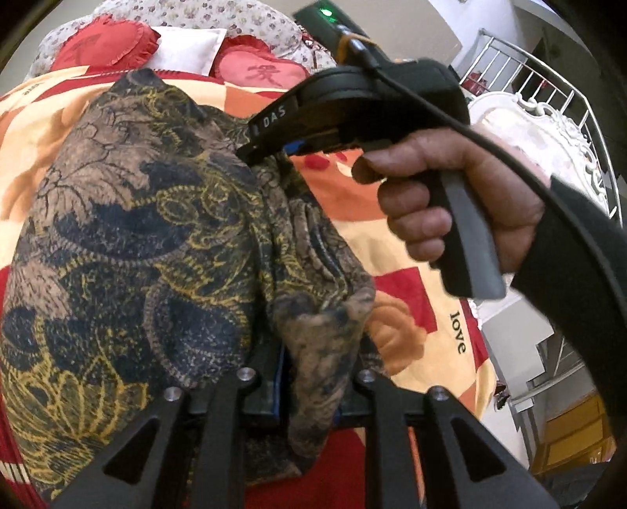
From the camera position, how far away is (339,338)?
7.3 centimetres

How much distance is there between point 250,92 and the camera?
0.281 m

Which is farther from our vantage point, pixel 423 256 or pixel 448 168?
pixel 423 256

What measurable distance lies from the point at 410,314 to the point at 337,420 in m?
0.210

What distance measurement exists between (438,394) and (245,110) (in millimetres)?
334

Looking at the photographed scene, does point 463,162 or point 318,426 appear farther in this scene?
point 463,162

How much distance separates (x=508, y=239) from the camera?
95 millimetres

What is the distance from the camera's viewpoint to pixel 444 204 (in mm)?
109

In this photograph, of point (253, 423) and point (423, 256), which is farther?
point (423, 256)

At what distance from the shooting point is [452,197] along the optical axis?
105 mm

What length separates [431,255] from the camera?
0.122 metres

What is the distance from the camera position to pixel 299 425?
0.073 m

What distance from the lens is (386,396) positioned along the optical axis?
66 millimetres

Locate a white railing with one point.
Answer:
[549, 90]

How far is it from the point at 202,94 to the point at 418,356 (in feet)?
1.313

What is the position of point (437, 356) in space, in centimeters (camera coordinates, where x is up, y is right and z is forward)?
(-10.3, 15.3, 23.2)

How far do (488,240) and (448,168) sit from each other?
0.045 metres

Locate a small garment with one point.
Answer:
(137, 243)

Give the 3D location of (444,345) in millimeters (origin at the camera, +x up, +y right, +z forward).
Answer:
(-94, 169, 240)
